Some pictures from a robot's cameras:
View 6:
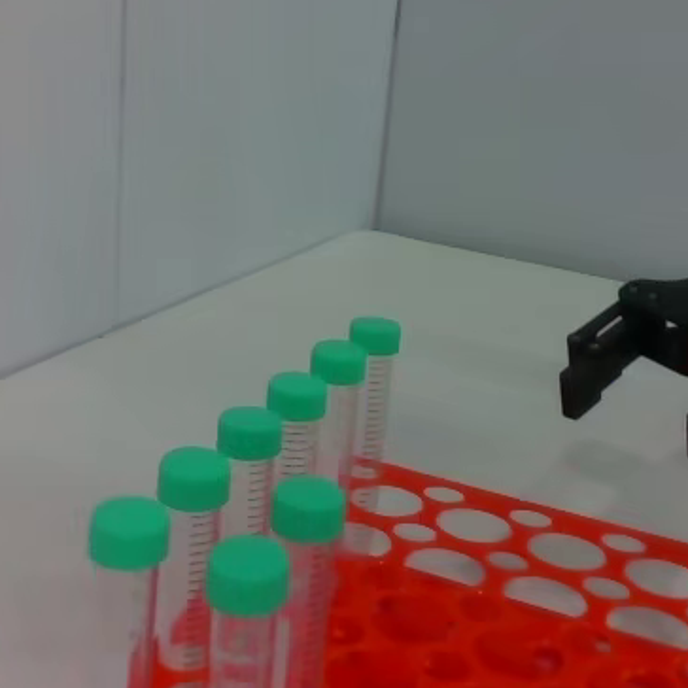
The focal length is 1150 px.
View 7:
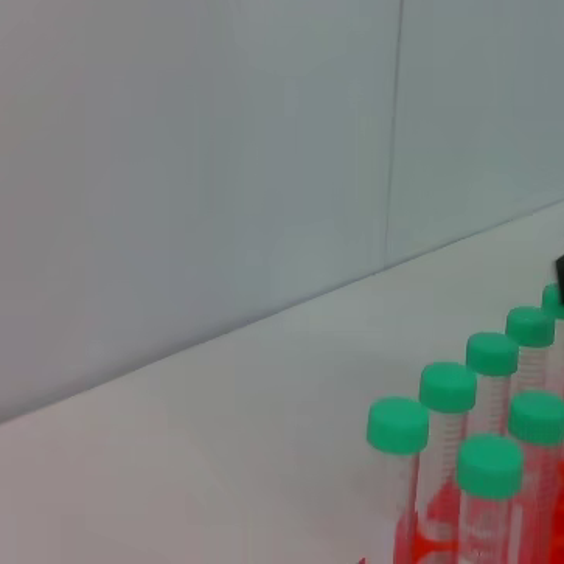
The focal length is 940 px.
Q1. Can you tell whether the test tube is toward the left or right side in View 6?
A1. left

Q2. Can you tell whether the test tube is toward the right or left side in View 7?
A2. right

